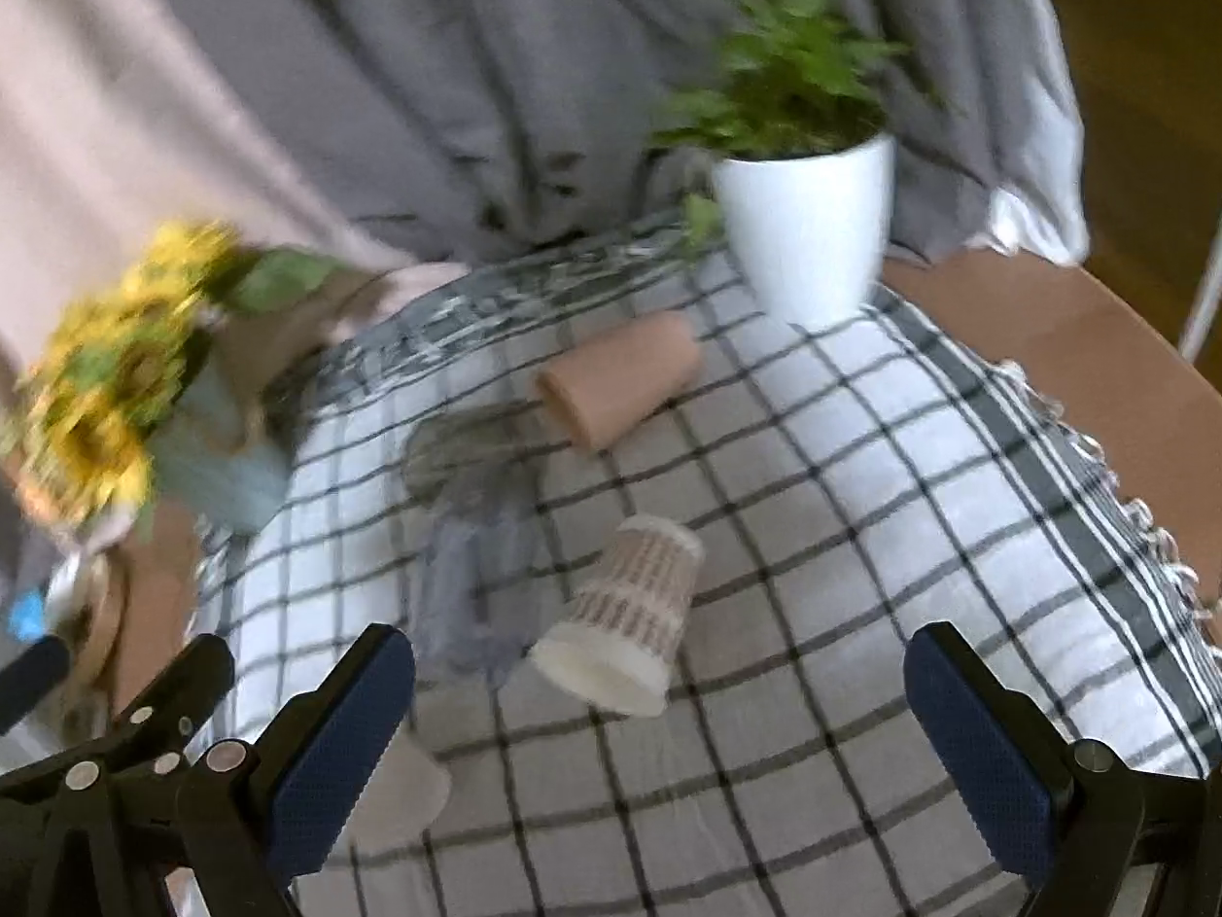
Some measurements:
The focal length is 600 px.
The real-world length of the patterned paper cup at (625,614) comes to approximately 111 millimeters.
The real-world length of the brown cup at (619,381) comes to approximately 122 millimeters.
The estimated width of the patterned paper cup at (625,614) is 57 millimeters.
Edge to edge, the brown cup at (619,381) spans 68 millimeters.
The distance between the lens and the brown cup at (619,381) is 401 millimeters.
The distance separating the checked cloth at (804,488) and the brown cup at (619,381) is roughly 141 millimeters.
